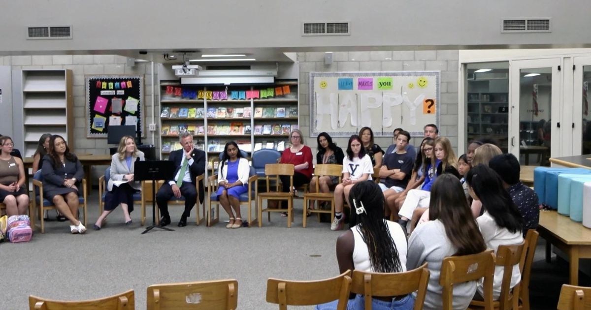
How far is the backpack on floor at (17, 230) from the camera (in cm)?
711.7
